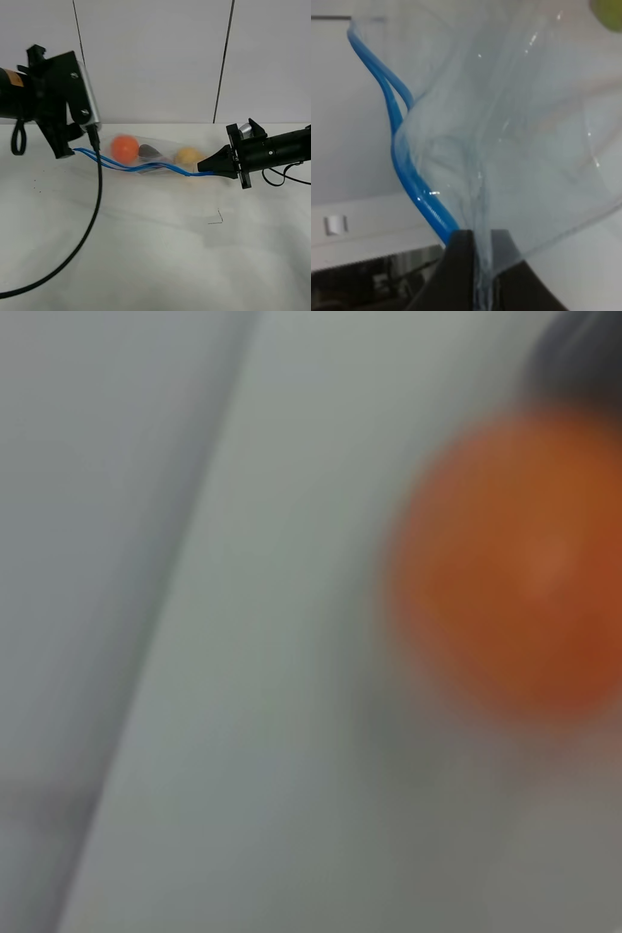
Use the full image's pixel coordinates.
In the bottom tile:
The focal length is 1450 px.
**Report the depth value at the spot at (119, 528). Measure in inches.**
21.9 inches

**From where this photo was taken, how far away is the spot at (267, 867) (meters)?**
0.500 meters

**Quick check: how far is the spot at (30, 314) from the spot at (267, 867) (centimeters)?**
21.3 centimeters

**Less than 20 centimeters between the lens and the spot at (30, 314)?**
no

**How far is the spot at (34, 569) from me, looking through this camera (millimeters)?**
548 millimeters

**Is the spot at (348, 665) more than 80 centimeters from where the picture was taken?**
no

